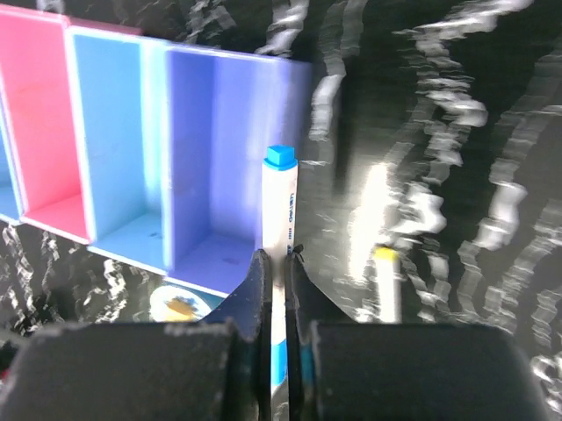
real distance pixel (421, 61) to pixel (393, 196) (cm) = 9.6
distance pixel (436, 94) to pixel (25, 325) (cm) = 62.5
measured depth of pixel (25, 325) (cm) = 51.6
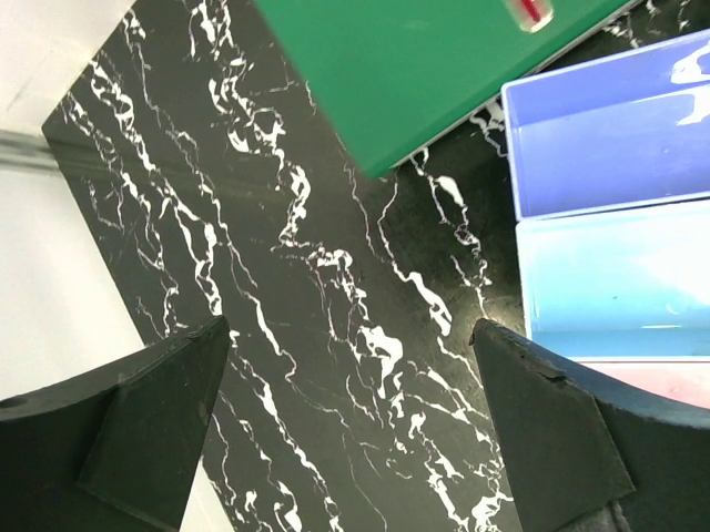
real distance pixel (354, 355) to pixel (418, 435) (cm) = 7.9
distance pixel (563, 232) to pixel (323, 202) (cm) = 18.0
measured depth of pixel (548, 202) (cm) = 28.2
